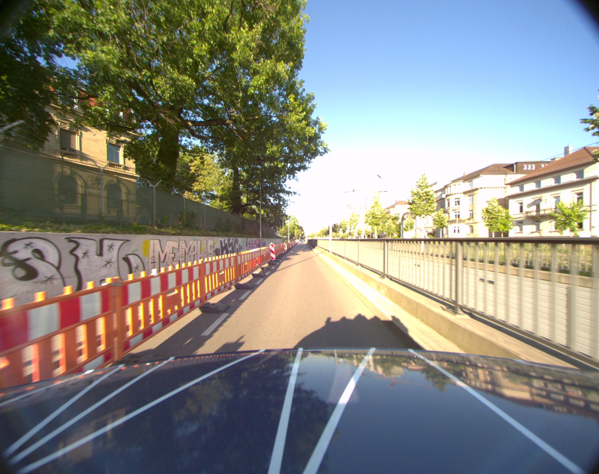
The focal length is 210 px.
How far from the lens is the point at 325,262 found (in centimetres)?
1373

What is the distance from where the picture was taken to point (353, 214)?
34994 mm

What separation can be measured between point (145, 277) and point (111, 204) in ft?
10.2

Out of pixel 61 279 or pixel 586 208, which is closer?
pixel 61 279

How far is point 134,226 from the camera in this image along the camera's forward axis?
8414mm

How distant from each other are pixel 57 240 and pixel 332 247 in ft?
40.2

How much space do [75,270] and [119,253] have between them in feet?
3.77

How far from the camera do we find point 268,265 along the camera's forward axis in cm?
1314

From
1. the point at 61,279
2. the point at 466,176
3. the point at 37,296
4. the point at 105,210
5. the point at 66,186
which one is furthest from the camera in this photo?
the point at 466,176

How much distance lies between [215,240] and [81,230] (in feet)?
20.0

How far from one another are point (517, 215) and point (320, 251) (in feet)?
147

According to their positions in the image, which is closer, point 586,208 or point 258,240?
point 258,240

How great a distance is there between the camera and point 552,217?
35.4 metres

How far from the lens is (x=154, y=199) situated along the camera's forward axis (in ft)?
32.1

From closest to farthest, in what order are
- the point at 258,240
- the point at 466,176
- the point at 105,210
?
1. the point at 105,210
2. the point at 258,240
3. the point at 466,176

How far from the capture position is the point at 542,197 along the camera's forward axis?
3641 cm

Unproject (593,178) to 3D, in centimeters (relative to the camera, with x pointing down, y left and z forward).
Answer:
(-816, -4133, 2995)

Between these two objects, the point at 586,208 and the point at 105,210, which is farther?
the point at 586,208

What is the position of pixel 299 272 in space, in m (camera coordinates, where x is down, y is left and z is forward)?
(1.80, 0.00, 10.70)

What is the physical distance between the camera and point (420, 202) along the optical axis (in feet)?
50.3

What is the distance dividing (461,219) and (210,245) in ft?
209

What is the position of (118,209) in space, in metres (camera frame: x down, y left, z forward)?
(-0.99, 6.58, 7.86)

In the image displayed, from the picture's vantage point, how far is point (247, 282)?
843cm
